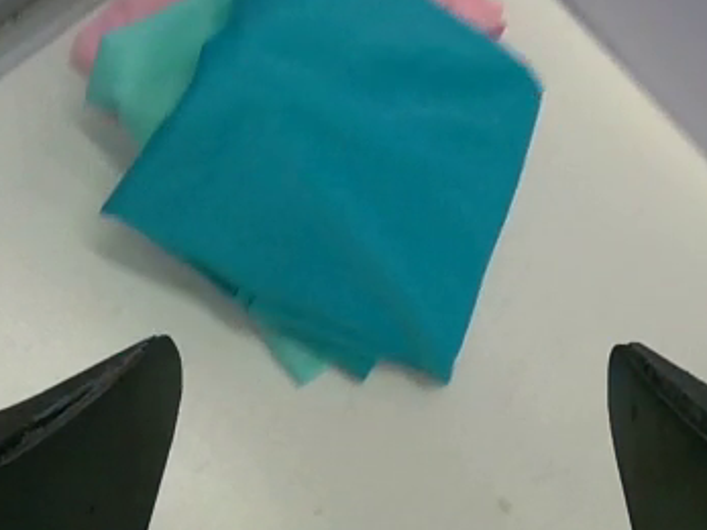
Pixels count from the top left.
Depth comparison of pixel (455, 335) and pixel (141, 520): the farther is pixel (455, 335).
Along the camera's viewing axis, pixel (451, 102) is 47.8 centimetres out.
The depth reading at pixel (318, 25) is 43.5 centimetres.
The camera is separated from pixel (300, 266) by 43.1 centimetres.
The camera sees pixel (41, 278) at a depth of 44.0 centimetres.
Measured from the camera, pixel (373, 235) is 43.9 centimetres away.
